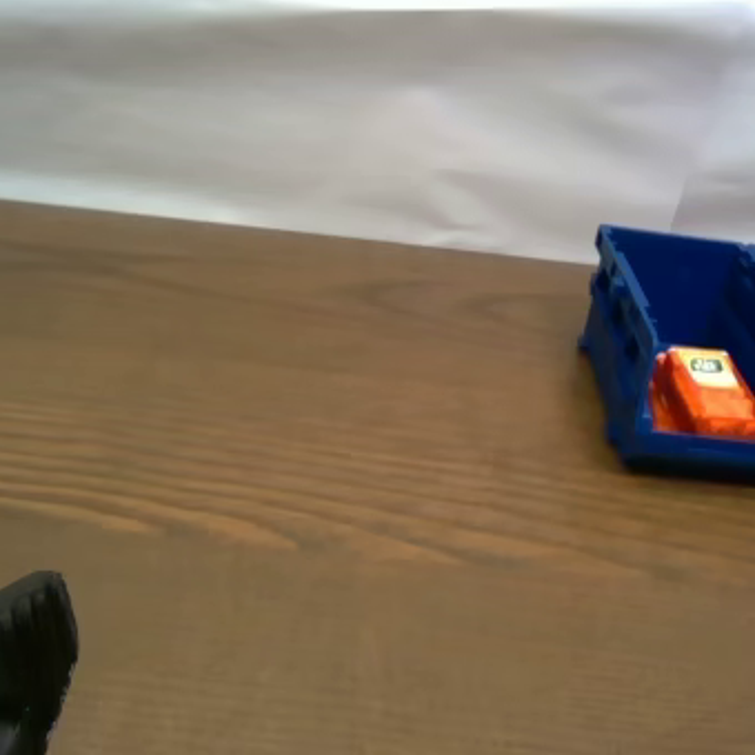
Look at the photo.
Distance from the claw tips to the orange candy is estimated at 0.317 metres.
